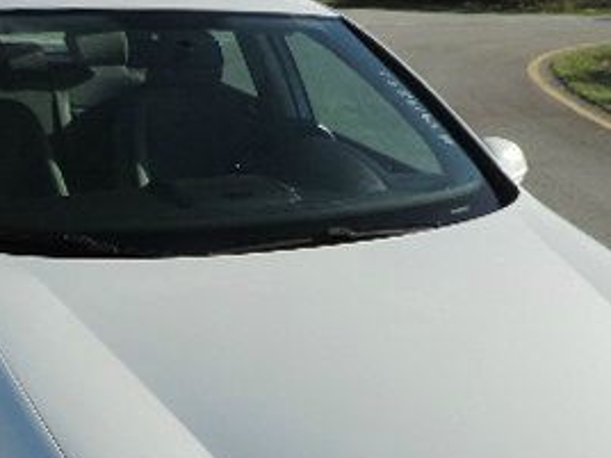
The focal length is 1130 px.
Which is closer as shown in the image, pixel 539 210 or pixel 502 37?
pixel 539 210

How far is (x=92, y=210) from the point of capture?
8.99ft

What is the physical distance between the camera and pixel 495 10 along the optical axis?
3071 centimetres

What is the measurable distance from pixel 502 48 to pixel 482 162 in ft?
51.6

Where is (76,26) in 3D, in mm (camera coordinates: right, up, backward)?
(-653, 575, -3256)

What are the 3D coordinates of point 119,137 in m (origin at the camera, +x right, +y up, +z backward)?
(-0.51, 0.25, -3.13)

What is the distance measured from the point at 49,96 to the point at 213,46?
1.77ft

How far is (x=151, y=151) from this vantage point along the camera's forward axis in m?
3.11

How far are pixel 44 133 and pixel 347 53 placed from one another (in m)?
1.10

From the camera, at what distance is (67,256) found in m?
2.55

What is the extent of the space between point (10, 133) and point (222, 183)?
0.56 meters

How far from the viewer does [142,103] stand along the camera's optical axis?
325 cm

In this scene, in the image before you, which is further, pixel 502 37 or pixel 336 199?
pixel 502 37

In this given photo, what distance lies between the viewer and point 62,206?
2.75 m

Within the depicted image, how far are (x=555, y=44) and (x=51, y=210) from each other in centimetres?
1797

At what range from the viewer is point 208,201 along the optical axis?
9.39 ft

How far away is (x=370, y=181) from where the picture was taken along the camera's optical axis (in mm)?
3123

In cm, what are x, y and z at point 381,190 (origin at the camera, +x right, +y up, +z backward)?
(21, 10, -307)

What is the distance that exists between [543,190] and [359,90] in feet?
15.3

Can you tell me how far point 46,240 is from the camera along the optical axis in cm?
259
